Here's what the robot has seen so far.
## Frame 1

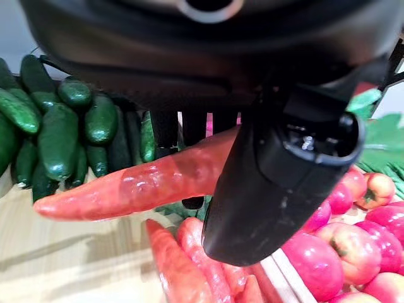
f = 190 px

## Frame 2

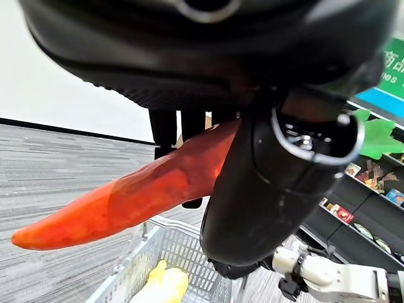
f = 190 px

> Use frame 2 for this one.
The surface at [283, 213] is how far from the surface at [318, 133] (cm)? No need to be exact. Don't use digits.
Three centimetres
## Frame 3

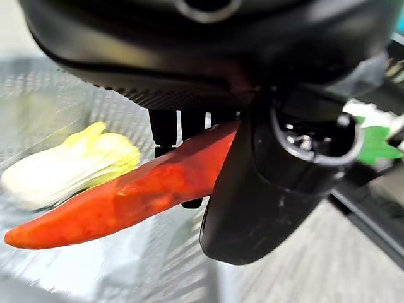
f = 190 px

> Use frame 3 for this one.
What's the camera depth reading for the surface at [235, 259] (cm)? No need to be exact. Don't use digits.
Ten centimetres
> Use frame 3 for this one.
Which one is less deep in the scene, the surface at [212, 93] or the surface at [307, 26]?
The surface at [307, 26]
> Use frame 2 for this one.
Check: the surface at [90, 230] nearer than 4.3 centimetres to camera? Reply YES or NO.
NO
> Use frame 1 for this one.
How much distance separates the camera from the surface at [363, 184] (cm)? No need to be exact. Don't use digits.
Thirty-three centimetres
